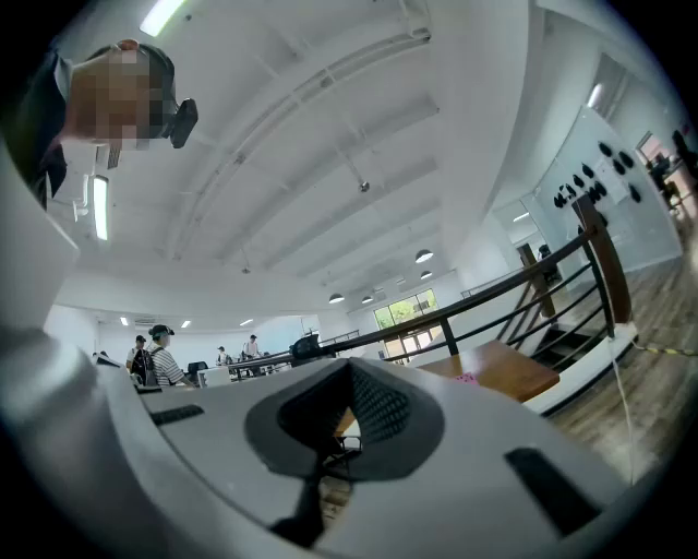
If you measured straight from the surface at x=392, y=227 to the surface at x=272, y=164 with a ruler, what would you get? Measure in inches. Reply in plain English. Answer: Straight-line distance, the surface at x=392, y=227 to the surface at x=272, y=164: 142.0 inches.
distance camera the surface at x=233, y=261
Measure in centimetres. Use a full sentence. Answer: The z-distance from the camera to the surface at x=233, y=261 is 398.4 centimetres.
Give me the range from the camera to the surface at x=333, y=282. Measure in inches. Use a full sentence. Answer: The surface at x=333, y=282 is at a depth of 250.6 inches.
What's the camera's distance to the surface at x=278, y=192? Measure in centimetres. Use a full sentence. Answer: The surface at x=278, y=192 sits 268.6 centimetres from the camera.
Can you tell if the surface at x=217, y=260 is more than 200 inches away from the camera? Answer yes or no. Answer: No.
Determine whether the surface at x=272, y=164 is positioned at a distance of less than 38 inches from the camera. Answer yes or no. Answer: No.
